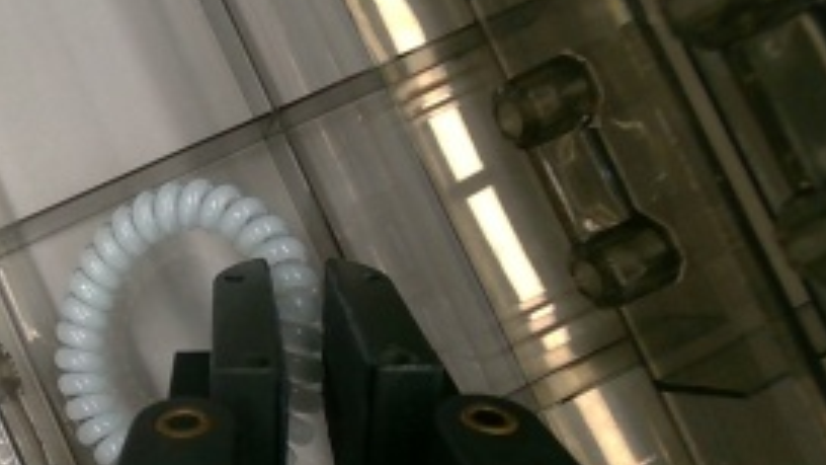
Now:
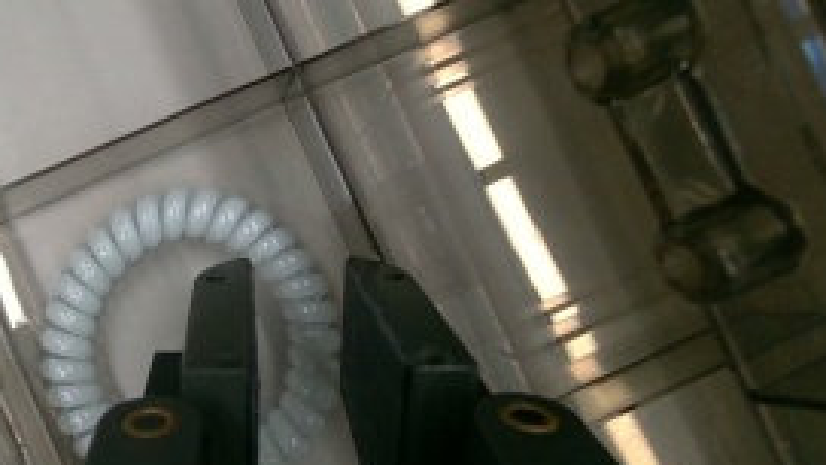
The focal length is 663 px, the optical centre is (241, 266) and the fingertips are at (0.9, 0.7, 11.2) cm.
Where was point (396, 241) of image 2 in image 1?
[367, 258]
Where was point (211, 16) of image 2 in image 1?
[200, 65]
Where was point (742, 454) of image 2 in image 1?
[655, 434]
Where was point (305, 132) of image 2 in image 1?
[284, 164]
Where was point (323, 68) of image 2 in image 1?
[299, 111]
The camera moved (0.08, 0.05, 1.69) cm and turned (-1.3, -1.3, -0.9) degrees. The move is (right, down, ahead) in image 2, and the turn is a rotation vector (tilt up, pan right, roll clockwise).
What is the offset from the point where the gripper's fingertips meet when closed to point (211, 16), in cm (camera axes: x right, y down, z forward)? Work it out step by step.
In image 1: (200, 65)
Lens distortion: small
Without the rotation = (200, 65) rotated by (1.3, 1.3, 0.9) degrees = (218, 48)
Parallax in y = 48 − 16 = 32 px
Pixels from centre = 48 − 266 = -218 px
Depth = (focal length × move down − pixels from centre × move ahead) / parallax = (663 × 0.05 − (-218) × 1.69) / 32 = (33.15 − (-368.42)) / 32 = 401.57 / 32 = 12.5 cm
Right of the camera = (x − centre x) × depth / focal length = (211 − 241) × 12.5 / 663 = -0.6 cm
Down from the camera = (y − centre y) × depth / focal length = (16 − 266) × 12.5 / 663 = -4.7 cm
From the fingertips = (right, down, depth) − fingertips = (-0.6, -4.7, 12.5) − (0.9, 0.7, 11.2) = (-1.5, -5.4, 1.3) cm
If I closed now, would that point be between the fingertips? no
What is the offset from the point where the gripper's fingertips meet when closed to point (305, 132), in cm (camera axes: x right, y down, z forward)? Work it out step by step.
In image 1: (284, 164)
Lens distortion: small
Without the rotation = (284, 164) rotated by (1.3, 1.3, 0.9) degrees = (301, 149)
Parallax in y = 149 − 132 = 17 px
Pixels from centre = 149 − 266 = -117 px
Depth = (focal length × move down − pixels from centre × move ahead) / parallax = (663 × 0.05 − (-117) × 1.69) / 17 = (33.15 − (-197.73)) / 17 = 230.88 / 17 = 13.6 cm
Right of the camera = (x − centre x) × depth / focal length = (305 − 241) × 13.6 / 663 = 1.3 cm
Down from the camera = (y − centre y) × depth / focal length = (132 − 266) × 13.6 / 663 = -2.7 cm
From the fingertips = (right, down, depth) − fingertips = (1.3, -2.7, 13.6) − (0.9, 0.7, 11.2) = (0.4, -3.4, 2.4) cm
If I closed now, would that point be between the fingertips? no
